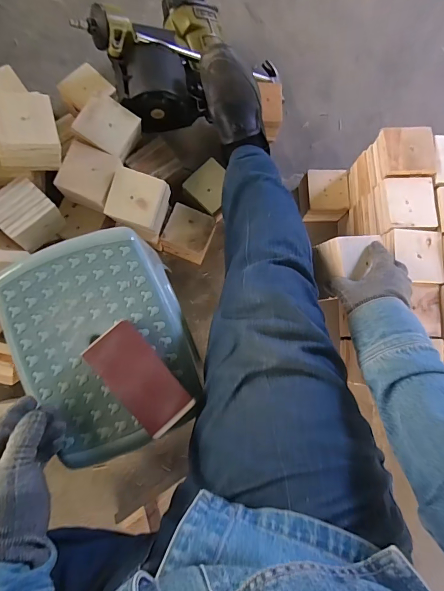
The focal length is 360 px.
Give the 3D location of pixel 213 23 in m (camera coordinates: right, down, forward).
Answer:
(-0.017, -0.609, 0.815)

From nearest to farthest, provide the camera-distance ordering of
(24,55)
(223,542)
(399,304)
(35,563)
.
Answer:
1. (223,542)
2. (35,563)
3. (399,304)
4. (24,55)

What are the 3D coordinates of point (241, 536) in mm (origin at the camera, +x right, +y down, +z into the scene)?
(19, 228, 333)

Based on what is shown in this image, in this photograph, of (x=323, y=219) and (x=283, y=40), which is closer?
(x=323, y=219)

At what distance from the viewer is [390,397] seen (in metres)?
0.421

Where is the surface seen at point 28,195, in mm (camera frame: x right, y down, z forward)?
(-347, -180, 663)

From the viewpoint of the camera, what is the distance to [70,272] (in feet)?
1.700

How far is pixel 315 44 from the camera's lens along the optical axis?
930 millimetres

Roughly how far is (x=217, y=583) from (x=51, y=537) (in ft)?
0.886

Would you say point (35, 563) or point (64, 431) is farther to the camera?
point (64, 431)

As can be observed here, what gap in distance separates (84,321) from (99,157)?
357mm

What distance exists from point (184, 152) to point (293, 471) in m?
0.711

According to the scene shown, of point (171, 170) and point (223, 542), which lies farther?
point (171, 170)

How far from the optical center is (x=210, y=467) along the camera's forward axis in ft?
1.424

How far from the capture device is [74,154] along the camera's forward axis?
0.694 m

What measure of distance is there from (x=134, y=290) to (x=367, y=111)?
80.5 centimetres

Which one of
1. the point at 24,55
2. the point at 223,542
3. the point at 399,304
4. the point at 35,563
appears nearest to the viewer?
the point at 223,542

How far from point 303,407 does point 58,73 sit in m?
0.957

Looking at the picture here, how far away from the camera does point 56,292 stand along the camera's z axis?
0.515 m

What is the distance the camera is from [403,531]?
39.8 centimetres

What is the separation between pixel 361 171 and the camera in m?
0.742

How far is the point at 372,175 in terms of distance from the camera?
69.0 centimetres

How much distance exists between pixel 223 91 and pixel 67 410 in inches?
24.54
